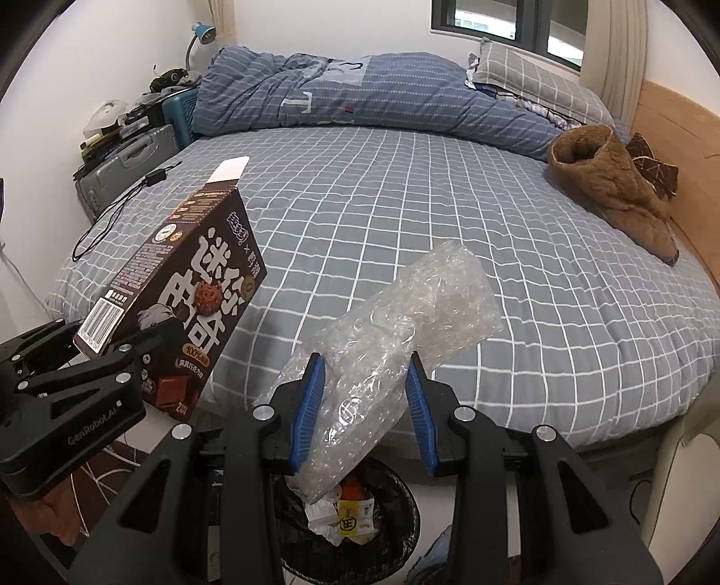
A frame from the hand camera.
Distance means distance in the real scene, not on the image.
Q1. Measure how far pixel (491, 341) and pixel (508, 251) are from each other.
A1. 7.6 inches.

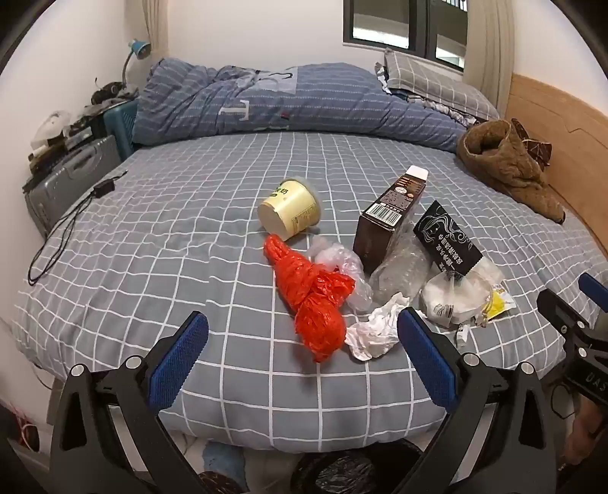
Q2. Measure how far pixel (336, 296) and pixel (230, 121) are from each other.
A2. 34.0 inches.

